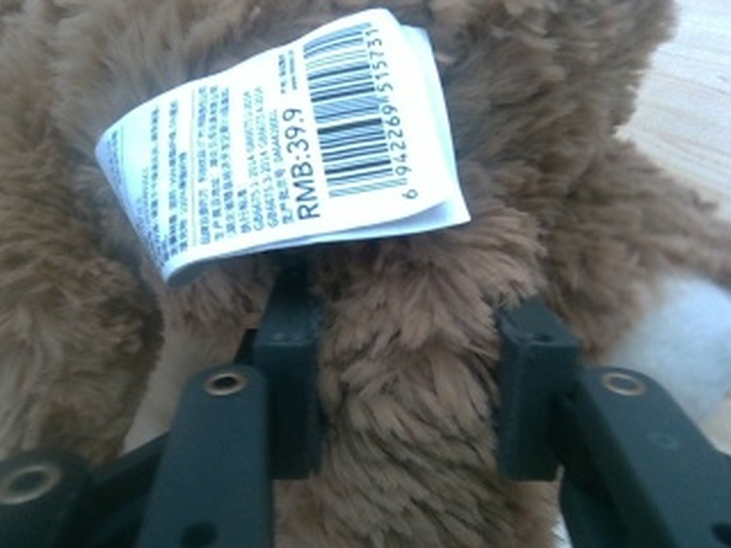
<question>Estimate the distance between the camera and the spot at pixel (277, 380). Answer in centimetres. Leave out the unit.</question>
<answer>8</answer>
<question>nearer the camera? the spot at pixel (293, 167) or the spot at pixel (46, 58)</question>
<answer>spot at pixel (293, 167)</answer>
<question>Depth to the spot at pixel (579, 94), please. Answer in centimetres. Leave out the unit.</question>
<answer>9</answer>
<question>What distance separates the spot at pixel (563, 350) from the camera, in centimetres? Leave out the unit.</question>
<answer>8</answer>
<question>Next, the distance between the spot at pixel (293, 167) and the spot at pixel (563, 350). Answer in centimetres. Leave out the unit.</question>
<answer>5</answer>
<question>Can you tell how far the spot at pixel (373, 489) is from the camera, in centimetres? Leave out the unit.</question>
<answer>8</answer>
